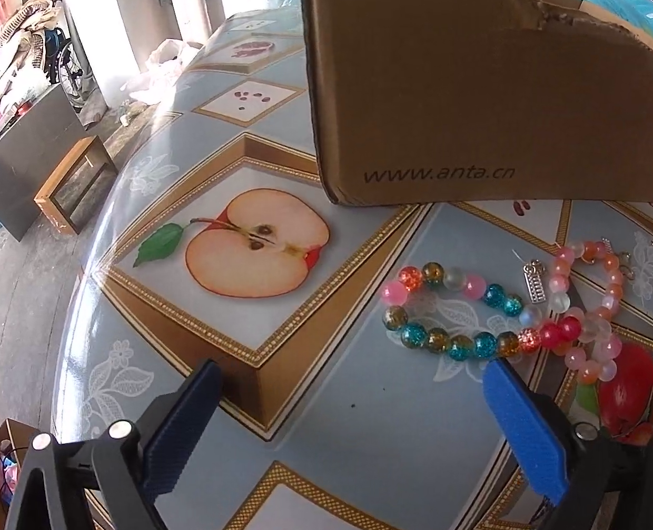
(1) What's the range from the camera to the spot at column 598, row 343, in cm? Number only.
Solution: 9.5
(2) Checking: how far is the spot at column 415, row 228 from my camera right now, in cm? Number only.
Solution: 15.0
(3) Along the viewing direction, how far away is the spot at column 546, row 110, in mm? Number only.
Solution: 109
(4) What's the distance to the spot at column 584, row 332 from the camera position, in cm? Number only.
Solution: 9.9
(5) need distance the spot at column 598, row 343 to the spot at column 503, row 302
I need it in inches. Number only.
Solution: 1.9
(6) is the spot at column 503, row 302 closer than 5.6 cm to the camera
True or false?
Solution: false
